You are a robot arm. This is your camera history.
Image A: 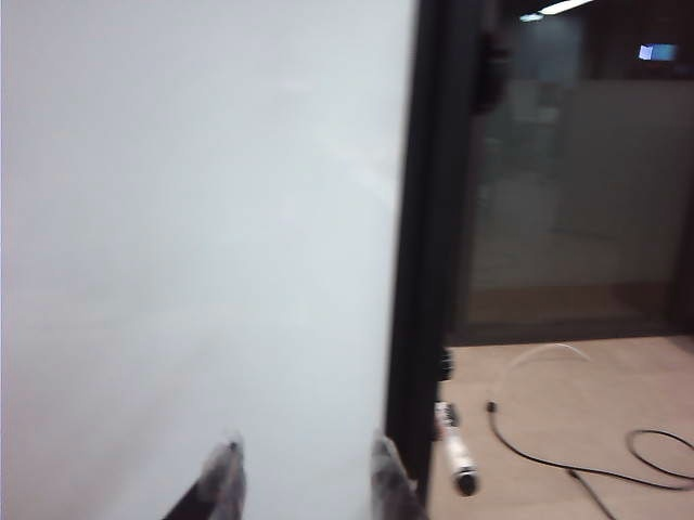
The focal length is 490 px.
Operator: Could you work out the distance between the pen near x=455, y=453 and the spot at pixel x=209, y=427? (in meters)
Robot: Approximately 0.178 metres.
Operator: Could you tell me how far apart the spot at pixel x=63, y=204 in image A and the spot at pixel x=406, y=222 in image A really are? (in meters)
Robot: 0.215 metres
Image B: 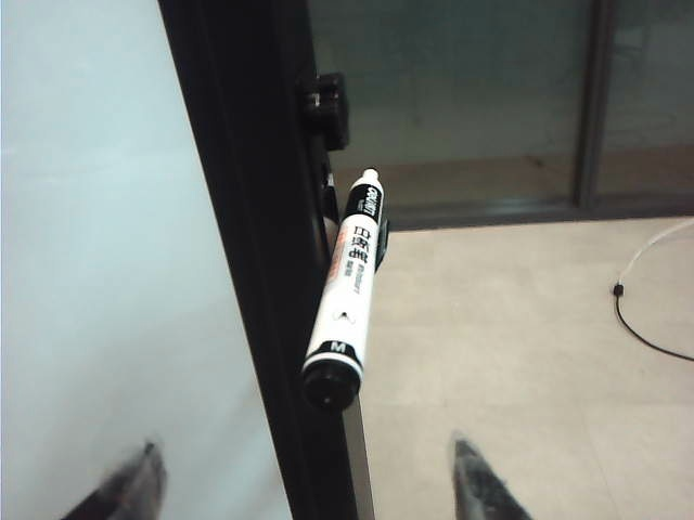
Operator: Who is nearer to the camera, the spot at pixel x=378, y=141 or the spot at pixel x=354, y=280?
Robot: Closer: the spot at pixel x=354, y=280
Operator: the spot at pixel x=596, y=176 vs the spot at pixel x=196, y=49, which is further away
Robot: It's the spot at pixel x=596, y=176.
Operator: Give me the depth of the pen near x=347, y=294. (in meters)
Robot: 0.140 metres.
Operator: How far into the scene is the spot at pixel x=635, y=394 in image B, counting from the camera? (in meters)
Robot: Looks like 1.085 metres.
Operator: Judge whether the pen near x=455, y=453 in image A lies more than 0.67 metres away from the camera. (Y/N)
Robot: N
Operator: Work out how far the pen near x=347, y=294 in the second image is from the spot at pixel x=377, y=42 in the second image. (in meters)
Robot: I get 1.411 metres.
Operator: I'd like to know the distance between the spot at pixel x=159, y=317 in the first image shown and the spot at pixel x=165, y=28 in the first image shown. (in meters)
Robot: Best guess: 0.181 metres.
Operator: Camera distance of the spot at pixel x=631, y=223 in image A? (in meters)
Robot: Estimated at 2.210 metres.
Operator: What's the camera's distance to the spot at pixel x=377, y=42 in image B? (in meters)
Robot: About 1.405 metres.
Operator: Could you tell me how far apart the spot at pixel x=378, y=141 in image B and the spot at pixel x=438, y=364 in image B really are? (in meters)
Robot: Close to 0.731 metres.
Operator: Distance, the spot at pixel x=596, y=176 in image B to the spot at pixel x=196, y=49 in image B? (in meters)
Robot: I'd say 1.642 metres.
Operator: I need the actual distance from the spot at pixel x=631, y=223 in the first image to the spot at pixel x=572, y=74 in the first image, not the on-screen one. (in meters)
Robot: About 0.727 metres apart.
